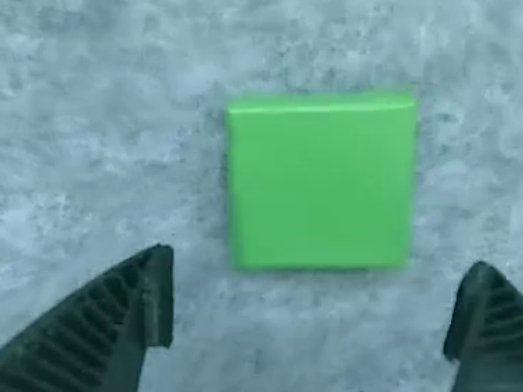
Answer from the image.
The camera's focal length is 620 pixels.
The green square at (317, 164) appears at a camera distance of 117 millimeters.
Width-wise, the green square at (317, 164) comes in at 35 millimeters.
